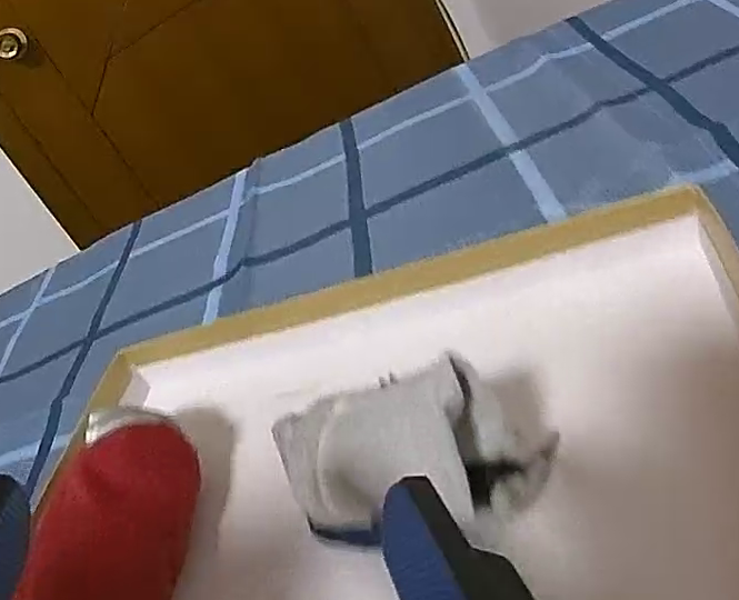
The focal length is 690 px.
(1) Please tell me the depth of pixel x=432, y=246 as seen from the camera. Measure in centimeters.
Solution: about 37.1 cm
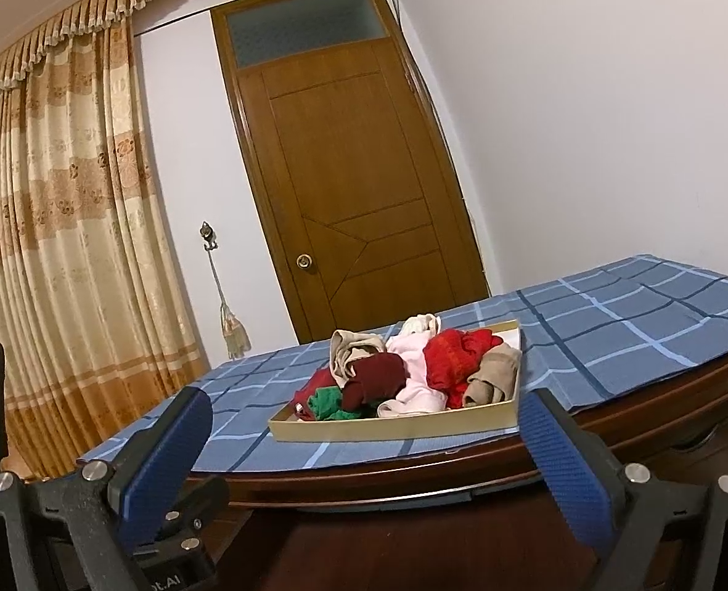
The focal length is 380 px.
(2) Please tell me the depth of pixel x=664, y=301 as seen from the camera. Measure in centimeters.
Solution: about 45.0 cm
